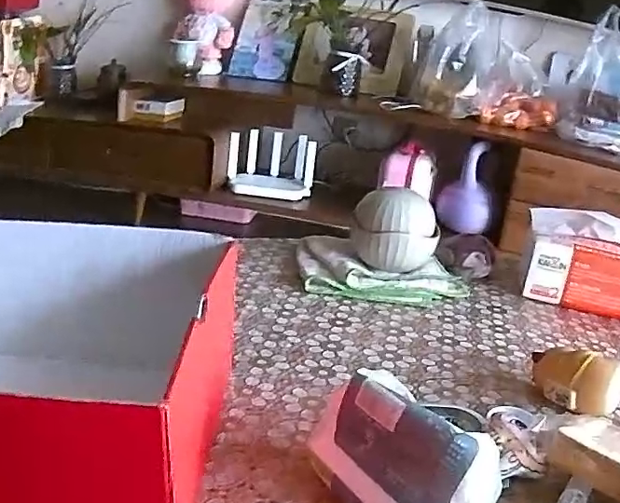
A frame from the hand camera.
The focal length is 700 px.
- How far is the spot at column 524, row 10 from where the picture was taken? Say it as you would aloud.
- One hundred eighty-three centimetres.
- Camera-to-spot at column 252, row 113 range? Say it as you would aloud.
- Two hundred two centimetres.
- Of the spot at column 46, row 78 and the spot at column 343, row 257, is the latter farther from the camera? (Y/N)
- N.
- Depth to the spot at column 493, row 451, please. Say it as you would aloud.
- Thirty-four centimetres.
- Tell me the distance between the camera and the spot at column 310, row 277. Say it as you would aloud.
- Sixty-six centimetres.
